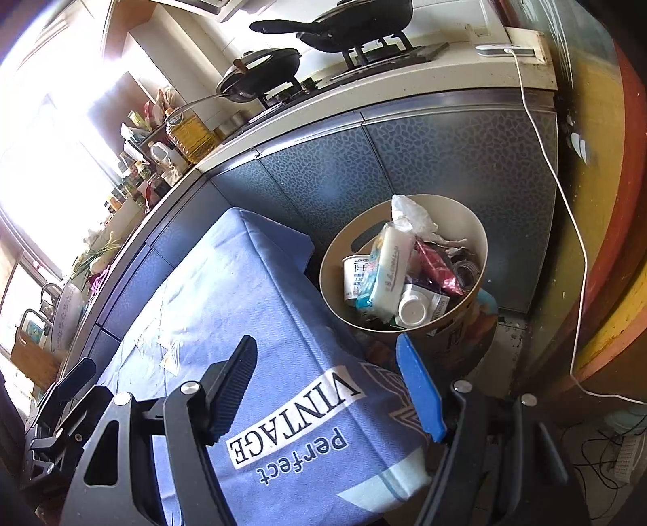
please estimate depth for the spot at x=341, y=433
[mm] A rough figure will do. Spell it out.
One hundred seventy millimetres.

The spot at x=227, y=343 is less than 200 millimetres from camera, true?
No.

What is the direct line distance between the spot at x=172, y=357 and the spot at x=341, y=433, in mm? A rough figure will do. Spell it out.
Three hundred seven millimetres.

distance from camera to the spot at x=155, y=359, in mm? A rough figure will do. Spell it out.
Three hundred sixty millimetres.

Which has the lower depth value, the spot at x=270, y=463 or the spot at x=379, y=133?
The spot at x=270, y=463.

what is distance of the spot at x=406, y=394 to the camera
[mm] A rough figure will do. Spell it out.
Two hundred twenty-six millimetres.

From where this photo was taken, how far away is the spot at x=172, y=357, in mm? A rough figure will do. Spell it out.
Three hundred thirty-one millimetres.

Quick check: how far is the spot at x=270, y=463 from the spot at x=227, y=343, in mm? A rough figure will do. Spell it out.
One hundred fifty-three millimetres.

